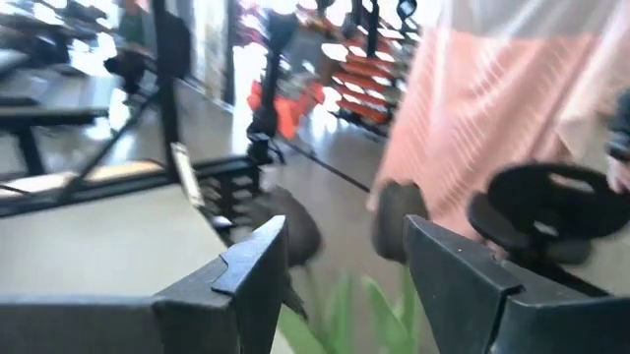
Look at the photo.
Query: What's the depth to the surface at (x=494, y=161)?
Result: 174.9 cm.
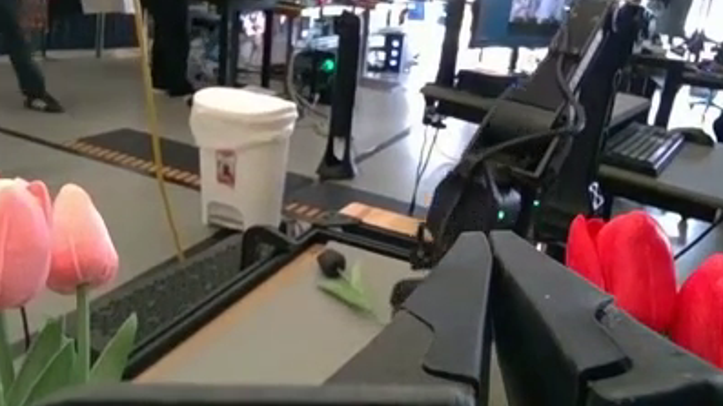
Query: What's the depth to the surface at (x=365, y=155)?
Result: 401.5 cm.
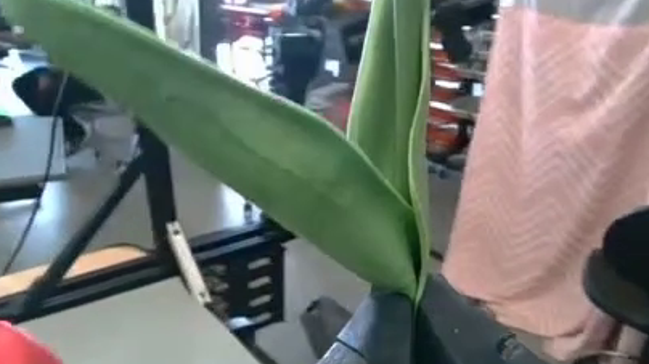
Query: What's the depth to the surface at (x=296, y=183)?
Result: 10.1 cm.
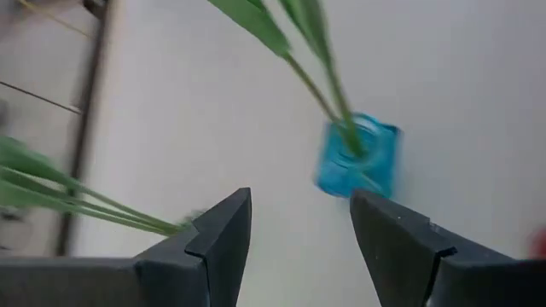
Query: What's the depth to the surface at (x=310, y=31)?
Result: 13.9 cm.
